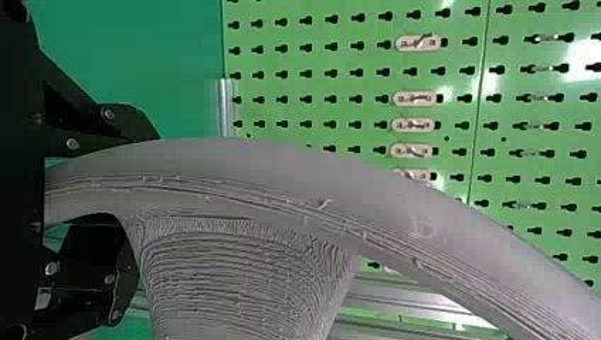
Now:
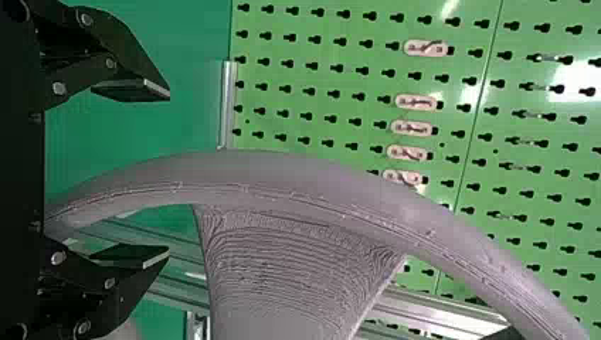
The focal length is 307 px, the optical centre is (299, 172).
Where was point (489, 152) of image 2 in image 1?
[497, 140]
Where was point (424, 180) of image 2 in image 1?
[432, 176]
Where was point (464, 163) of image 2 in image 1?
[472, 155]
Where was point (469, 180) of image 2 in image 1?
[480, 172]
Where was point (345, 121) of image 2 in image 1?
[345, 125]
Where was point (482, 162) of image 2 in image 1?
[491, 151]
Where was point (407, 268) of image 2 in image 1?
hidden
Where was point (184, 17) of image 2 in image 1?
[176, 41]
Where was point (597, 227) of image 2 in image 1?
out of view
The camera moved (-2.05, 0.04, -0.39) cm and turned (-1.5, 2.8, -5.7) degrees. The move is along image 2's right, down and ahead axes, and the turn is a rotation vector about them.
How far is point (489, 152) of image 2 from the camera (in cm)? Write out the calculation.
Same point in image 1: (497, 140)
Lens distortion: small
With the camera's turn undone = (497, 140) rotated by (1.5, -2.8, 5.7) degrees = (479, 152)
Parallax in x = 479 - 489 = -10 px
Pixels from centre = 479 - 299 = 180 px
Depth = (focal length · move right - pixels from centre · move ahead) / parallax = (307 · (-2.05) - 180 · (-0.39)) / (-10) = (-629.35 - (-70.2)) / (-10) = -559.15 / (-10) = 55.9 cm
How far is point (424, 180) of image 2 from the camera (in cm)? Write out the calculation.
Same point in image 1: (432, 176)
Lens distortion: small
With the camera's turn undone = (432, 176) rotated by (1.5, -2.8, 5.7) degrees = (414, 180)
Parallax in x = 414 - 424 = -10 px
Pixels from centre = 414 - 299 = 115 px
Depth = (focal length · move right - pixels from centre · move ahead) / parallax = (307 · (-2.05) - 115 · (-0.39)) / (-10) = (-629.35 - (-44.85)) / (-10) = -584.5 / (-10) = 58.5 cm
